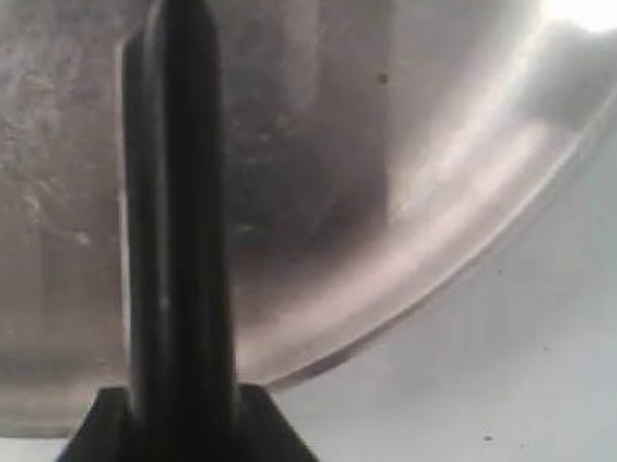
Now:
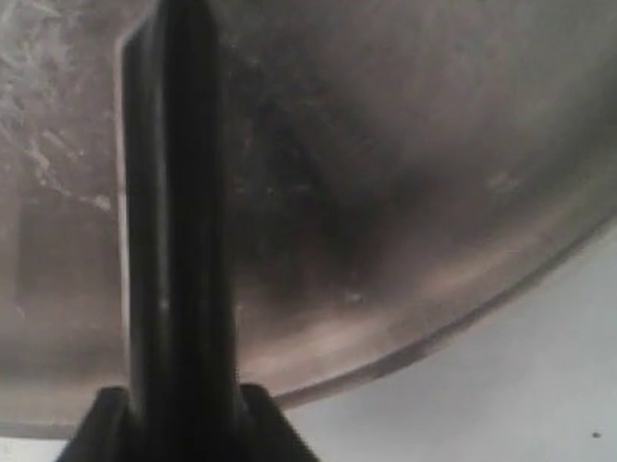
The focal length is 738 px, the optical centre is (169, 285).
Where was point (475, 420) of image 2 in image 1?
[385, 426]
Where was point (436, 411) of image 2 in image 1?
[352, 418]
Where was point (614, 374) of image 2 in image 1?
[499, 384]
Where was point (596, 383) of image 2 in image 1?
[484, 392]
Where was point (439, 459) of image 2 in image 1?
[356, 461]
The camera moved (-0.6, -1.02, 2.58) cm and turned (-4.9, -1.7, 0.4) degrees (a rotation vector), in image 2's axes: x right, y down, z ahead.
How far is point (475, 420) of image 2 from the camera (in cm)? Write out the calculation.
Same point in image 1: (385, 426)
Lens distortion: small
Without the rotation = (385, 426) rotated by (4.9, 1.7, -0.4) degrees = (407, 361)
Disparity in x = 407 − 475 = -68 px
Pixels from centre = 407 − 169 = 238 px
Depth = (focal length × move right − pixels from centre × move ahead) / disparity = (738 × (-0.6) − 238 × 2.58) / (-68) = (-442.8 − 614.04) / (-68) = -1056.84 / (-68) = 15.5 cm
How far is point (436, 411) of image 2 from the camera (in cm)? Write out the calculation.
Same point in image 1: (352, 418)
Lens distortion: small
Without the rotation = (352, 418) rotated by (4.9, 1.7, -0.4) degrees = (374, 353)
Disparity in x = 374 − 436 = -62 px
Pixels from centre = 374 − 169 = 205 px
Depth = (focal length × move right − pixels from centre × move ahead) / disparity = (738 × (-0.6) − 205 × 2.58) / (-62) = (-442.8 − 528.9) / (-62) = -971.7 / (-62) = 15.7 cm
